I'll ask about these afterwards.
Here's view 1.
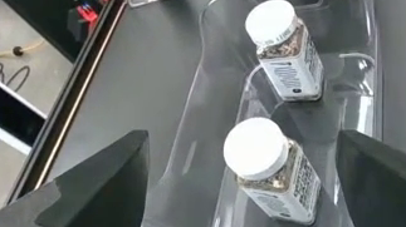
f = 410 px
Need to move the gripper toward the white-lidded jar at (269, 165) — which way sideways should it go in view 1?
right
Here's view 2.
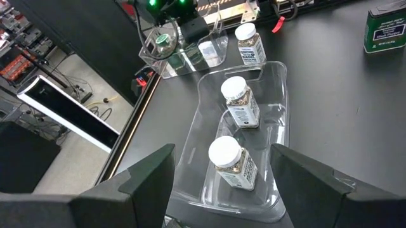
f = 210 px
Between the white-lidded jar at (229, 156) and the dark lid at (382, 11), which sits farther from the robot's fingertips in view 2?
dark lid
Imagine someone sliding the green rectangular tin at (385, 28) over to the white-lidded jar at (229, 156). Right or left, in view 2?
left
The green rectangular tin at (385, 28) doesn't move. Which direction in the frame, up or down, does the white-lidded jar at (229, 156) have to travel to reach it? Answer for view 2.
up
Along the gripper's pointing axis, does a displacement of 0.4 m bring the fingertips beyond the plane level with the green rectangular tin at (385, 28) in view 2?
Yes
